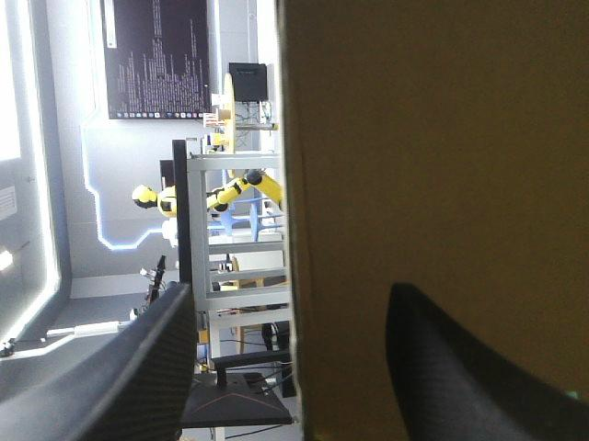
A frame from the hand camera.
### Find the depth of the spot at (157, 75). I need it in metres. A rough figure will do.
Maybe 5.07 m.

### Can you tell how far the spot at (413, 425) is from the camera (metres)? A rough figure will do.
The camera is 0.10 m from the spot at (413, 425).

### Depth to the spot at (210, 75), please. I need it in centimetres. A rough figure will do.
The spot at (210, 75) sits about 515 cm away.

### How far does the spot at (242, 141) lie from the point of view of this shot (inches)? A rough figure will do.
Roughly 179 in from the viewpoint.

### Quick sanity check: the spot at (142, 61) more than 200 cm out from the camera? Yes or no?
Yes

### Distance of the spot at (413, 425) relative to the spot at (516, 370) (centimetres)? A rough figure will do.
Straight line: 3 cm.

